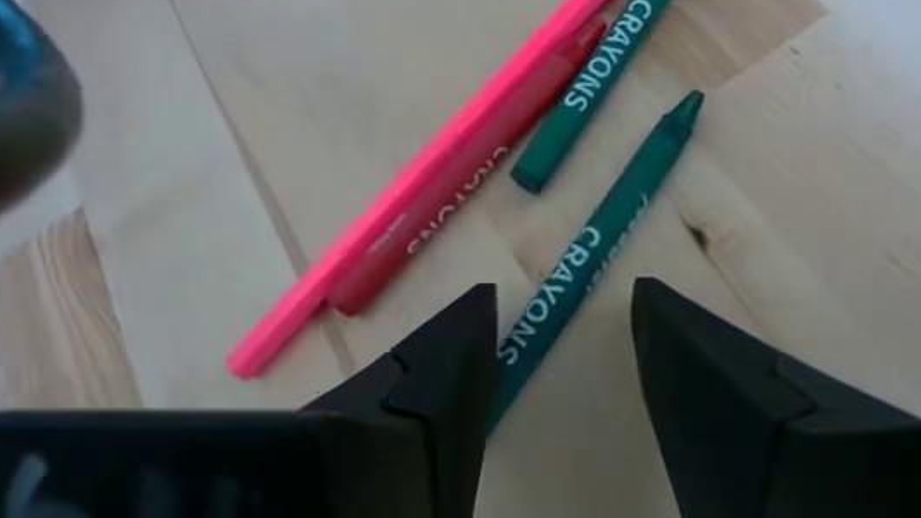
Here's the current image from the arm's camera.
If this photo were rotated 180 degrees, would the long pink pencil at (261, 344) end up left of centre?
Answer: no
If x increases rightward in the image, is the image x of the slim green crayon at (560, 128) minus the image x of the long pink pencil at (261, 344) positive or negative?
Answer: positive
